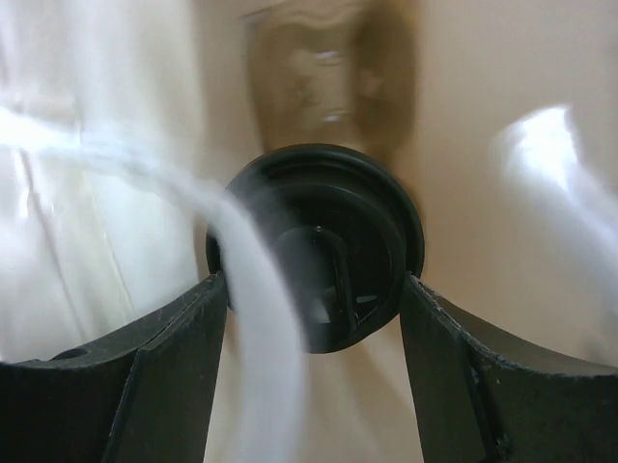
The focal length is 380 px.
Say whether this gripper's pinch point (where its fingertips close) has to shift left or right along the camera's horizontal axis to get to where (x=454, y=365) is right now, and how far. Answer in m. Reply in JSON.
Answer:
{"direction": "right", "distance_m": 0.035}

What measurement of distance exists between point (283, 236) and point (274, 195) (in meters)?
0.016

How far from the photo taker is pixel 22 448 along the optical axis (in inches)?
1.97

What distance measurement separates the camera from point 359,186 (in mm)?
139

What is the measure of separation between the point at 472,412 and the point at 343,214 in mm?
76

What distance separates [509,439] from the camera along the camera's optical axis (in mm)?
66

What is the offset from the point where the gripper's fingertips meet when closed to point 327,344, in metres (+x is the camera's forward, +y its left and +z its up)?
(0.000, -0.006, -0.024)

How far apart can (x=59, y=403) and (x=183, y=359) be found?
0.158ft

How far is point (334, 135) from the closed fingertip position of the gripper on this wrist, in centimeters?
9.8

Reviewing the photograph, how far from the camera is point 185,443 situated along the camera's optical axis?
0.334 feet

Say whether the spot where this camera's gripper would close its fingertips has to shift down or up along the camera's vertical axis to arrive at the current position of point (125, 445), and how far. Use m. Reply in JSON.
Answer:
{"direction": "down", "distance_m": 0.021}

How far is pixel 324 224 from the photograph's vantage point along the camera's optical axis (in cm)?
13.8

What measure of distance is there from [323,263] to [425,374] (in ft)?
0.170

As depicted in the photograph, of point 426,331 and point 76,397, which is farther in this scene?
point 426,331

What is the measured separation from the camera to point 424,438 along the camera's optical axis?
0.379 feet

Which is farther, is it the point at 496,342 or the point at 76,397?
the point at 496,342

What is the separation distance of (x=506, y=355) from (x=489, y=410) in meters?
0.011

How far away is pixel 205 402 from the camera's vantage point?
118mm

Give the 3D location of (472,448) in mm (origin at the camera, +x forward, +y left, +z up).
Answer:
(81, -33, -45)

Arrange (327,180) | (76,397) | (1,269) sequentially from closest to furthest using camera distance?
(76,397)
(327,180)
(1,269)

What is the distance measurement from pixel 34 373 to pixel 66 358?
0.098 feet

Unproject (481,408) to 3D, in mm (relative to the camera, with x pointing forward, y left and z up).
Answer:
(76, -33, -35)

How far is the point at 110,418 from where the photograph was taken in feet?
0.211

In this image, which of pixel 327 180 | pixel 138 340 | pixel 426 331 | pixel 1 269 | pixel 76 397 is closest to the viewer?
pixel 76 397

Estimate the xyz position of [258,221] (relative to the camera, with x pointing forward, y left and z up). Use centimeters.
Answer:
(13.7, 2.1, 0.6)

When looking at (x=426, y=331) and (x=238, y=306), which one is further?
(x=238, y=306)

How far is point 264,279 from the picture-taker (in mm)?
144
